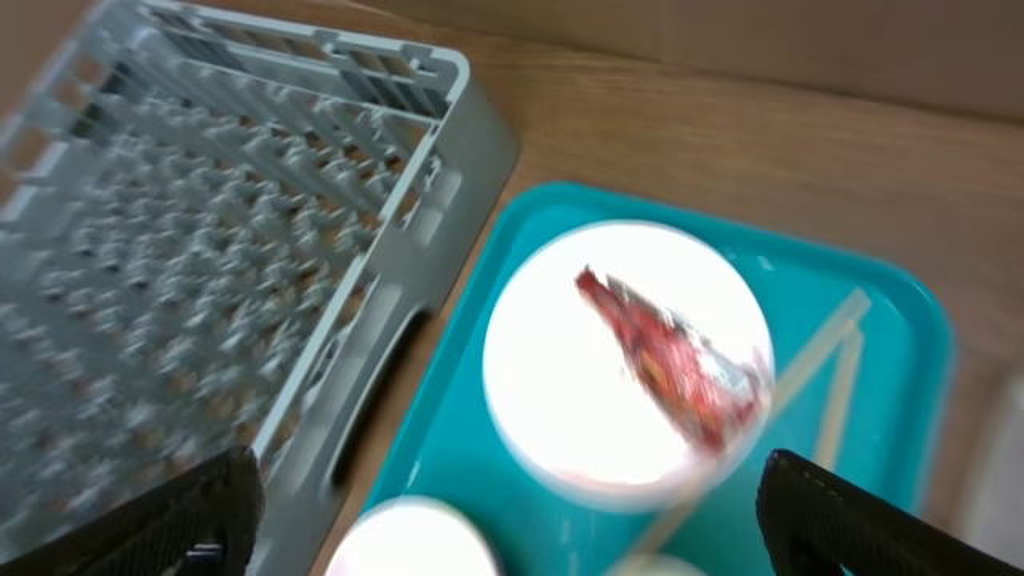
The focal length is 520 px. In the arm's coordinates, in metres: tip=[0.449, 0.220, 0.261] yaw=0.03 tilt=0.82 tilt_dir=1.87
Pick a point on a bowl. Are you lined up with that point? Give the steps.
Bowl: pixel (592, 439)
Where the gripper would land if lowered vertically: (620, 478)
Error right in the image ~ -0.016 m
Error up in the image ~ 0.023 m
Image right, in the arm's axes = (cos(yaw), sin(yaw)) = (cos(0.03), sin(0.03)) = (1.000, 0.030)
Image up, in the arm's axes = (-sin(yaw), cos(yaw)) = (-0.030, 1.000)
Move = error right * image right + error up * image up = -0.016 * (1.000, 0.030) + 0.023 * (-0.030, 1.000) = (-0.017, 0.023) m
New position = tip + move = (0.449, 0.220) + (-0.017, 0.023) = (0.432, 0.243) m
Length of the move = sqrt((-0.017)**2 + 0.023**2) = 0.029 m
Lined up (within 0.02 m)? 0.029 >= 0.02, so no
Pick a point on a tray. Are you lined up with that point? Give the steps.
Tray: pixel (552, 536)
Where the gripper would land if lowered vertically: (620, 478)
Error right in the image ~ -0.045 m
Error up in the image ~ -0.036 m
Image right, in the arm's axes = (cos(yaw), sin(yaw)) = (cos(0.03), sin(0.03)) = (1.000, 0.030)
Image up, in the arm's axes = (-sin(yaw), cos(yaw)) = (-0.030, 1.000)
Move = error right * image right + error up * image up = -0.045 * (1.000, 0.030) + (-0.036) * (-0.030, 1.000) = (-0.044, -0.037) m
New position = tip + move = (0.449, 0.220) + (-0.044, -0.037) = (0.405, 0.183) m
Length of the move = sqrt((-0.044)**2 + (-0.037)**2) = 0.057 m
Lined up (within 0.02 m)? 0.057 >= 0.02, so no
